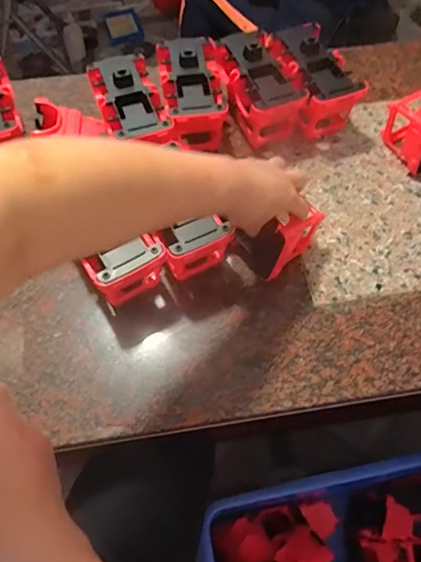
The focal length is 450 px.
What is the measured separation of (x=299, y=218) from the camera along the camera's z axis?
49.7 cm

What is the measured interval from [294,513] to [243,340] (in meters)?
0.566

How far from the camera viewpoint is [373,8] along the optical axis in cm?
106.4

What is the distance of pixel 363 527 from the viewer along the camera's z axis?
0.953 metres

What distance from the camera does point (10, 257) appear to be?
0.223 metres

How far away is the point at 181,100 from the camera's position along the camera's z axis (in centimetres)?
59.2

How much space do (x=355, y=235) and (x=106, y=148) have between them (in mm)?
404

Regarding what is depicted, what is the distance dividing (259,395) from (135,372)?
0.140 meters

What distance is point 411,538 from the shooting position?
3.059 ft

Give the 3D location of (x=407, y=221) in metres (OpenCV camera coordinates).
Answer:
(0.264, -0.079, 0.599)

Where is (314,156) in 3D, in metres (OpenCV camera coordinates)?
(0.152, -0.182, 0.655)

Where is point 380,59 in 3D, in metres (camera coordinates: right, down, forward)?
(0.288, -0.373, 0.756)

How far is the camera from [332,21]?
1.075m

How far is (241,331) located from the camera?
522 mm

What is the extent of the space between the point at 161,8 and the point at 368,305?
201.2cm

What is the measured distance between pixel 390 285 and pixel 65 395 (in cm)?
40.4

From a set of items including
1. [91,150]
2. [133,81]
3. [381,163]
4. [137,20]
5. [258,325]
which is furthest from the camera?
[137,20]

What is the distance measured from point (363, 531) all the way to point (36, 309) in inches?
32.83

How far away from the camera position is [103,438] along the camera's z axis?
466mm

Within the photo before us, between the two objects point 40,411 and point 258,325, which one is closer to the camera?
point 40,411

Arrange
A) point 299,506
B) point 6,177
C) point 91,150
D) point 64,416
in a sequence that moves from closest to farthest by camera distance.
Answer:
point 6,177 → point 91,150 → point 64,416 → point 299,506

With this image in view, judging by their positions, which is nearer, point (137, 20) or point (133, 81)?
point (133, 81)

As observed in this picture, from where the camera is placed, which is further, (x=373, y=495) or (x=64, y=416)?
(x=373, y=495)
